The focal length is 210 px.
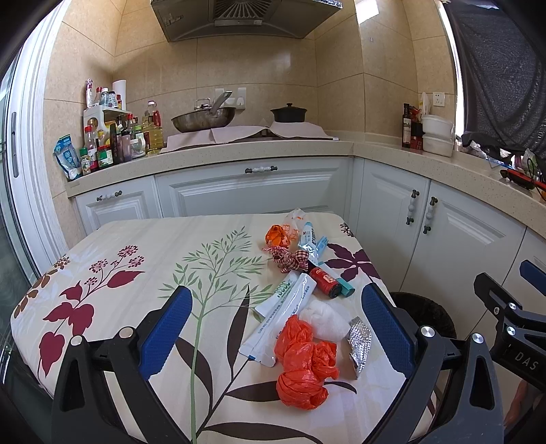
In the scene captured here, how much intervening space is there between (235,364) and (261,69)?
1393 millimetres

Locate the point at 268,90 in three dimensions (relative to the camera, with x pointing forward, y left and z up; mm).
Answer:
(1082, 48, 850)

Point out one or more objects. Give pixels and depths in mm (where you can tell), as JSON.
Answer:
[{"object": "foil wrapper", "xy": [358, 341], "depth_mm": 195}, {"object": "white sachet", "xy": [283, 317]}, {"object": "floral tablecloth", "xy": [143, 259], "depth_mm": 365}]

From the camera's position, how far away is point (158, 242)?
16.81 inches

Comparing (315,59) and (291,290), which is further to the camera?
(315,59)

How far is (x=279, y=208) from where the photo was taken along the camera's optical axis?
829 millimetres

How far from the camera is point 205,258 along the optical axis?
0.369m

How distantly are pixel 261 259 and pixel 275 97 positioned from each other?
1.144 m

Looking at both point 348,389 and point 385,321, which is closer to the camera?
point 385,321

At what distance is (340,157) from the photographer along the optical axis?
2.646ft

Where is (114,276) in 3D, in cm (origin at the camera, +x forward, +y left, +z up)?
(30.8, 31.2, -9.0)

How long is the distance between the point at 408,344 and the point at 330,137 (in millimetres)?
930

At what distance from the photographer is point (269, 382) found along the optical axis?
0.167 meters

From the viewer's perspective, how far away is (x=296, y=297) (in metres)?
0.247

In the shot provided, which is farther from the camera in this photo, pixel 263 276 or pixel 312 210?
pixel 312 210

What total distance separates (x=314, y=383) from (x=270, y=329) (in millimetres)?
88

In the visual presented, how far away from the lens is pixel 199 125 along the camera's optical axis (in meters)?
0.781

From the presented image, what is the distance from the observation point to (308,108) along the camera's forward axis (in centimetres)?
119.3
